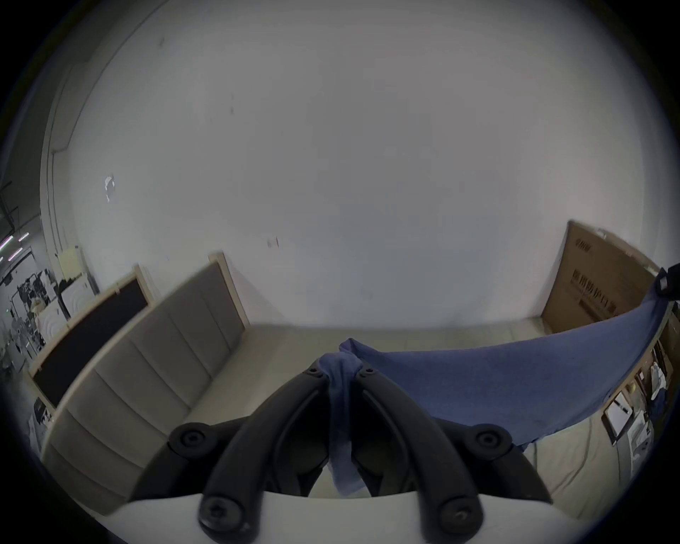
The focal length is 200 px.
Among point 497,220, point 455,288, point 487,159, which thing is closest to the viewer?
point 487,159

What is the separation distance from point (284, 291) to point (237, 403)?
18.47 inches

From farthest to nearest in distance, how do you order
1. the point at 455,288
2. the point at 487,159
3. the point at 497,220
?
the point at 455,288, the point at 497,220, the point at 487,159

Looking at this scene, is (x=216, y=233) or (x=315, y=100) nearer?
(x=315, y=100)

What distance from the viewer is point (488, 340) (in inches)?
24.67

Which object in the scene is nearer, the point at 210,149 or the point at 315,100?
the point at 315,100

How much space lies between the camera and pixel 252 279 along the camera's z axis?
0.805 meters

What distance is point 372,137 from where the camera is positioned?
1.658 ft

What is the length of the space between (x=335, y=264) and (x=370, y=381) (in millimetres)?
639

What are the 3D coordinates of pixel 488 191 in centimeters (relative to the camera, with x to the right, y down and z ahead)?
(48.6, -26.7, 50.7)

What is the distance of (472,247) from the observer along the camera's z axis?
60.1 centimetres

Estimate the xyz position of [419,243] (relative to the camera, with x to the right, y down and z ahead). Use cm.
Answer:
(26.2, -9.6, 63.3)

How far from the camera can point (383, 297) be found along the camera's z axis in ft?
2.450

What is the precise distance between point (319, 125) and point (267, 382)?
2.784 feet

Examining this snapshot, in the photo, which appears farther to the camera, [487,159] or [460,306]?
[460,306]

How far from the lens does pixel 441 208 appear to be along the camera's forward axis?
56.6 centimetres

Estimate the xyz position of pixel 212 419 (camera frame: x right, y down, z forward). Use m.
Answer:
(-0.409, 0.469, 0.445)

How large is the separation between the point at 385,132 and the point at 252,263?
2.222 ft

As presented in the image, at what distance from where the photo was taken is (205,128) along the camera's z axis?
1.726ft

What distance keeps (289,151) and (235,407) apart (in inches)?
33.11

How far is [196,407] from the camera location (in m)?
0.476

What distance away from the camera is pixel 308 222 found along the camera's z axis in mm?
659

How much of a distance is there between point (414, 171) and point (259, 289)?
0.748 metres
